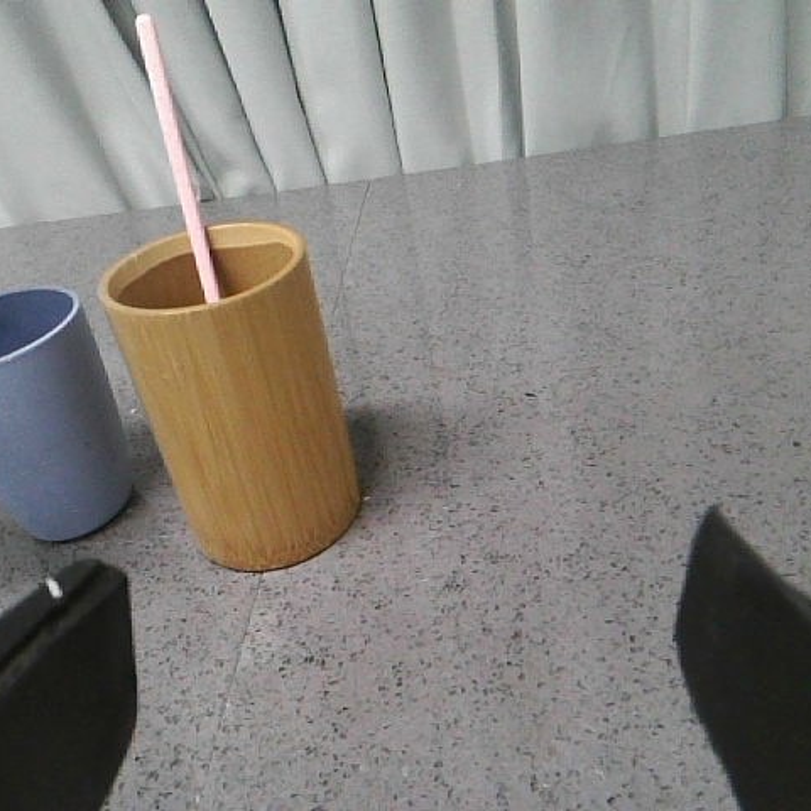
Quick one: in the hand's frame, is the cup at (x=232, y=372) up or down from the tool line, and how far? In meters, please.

The gripper's vertical error to the cup at (x=232, y=372), expressed in its own frame, is 0.033 m down.

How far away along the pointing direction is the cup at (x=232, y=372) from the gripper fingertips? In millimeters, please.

192 mm from the fingertips.

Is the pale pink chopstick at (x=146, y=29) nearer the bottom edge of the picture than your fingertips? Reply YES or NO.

NO.

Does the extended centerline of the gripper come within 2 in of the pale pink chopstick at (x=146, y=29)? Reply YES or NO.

NO

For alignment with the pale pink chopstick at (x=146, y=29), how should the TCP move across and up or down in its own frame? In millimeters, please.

Move 98 mm to the left and 86 mm up.

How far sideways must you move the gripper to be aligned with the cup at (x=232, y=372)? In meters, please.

Around 0.060 m to the left.

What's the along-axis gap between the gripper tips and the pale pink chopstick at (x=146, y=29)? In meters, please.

About 0.259 m, forward only.

